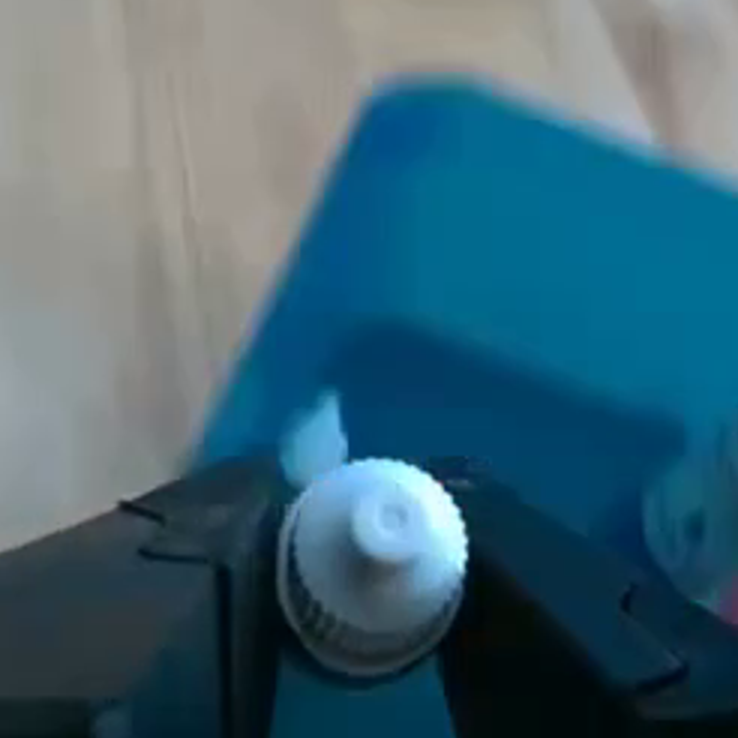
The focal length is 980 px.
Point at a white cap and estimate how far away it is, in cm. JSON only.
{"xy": [376, 529], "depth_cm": 8.1}
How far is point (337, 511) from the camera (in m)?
0.083
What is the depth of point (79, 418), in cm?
21.5
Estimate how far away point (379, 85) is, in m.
0.291
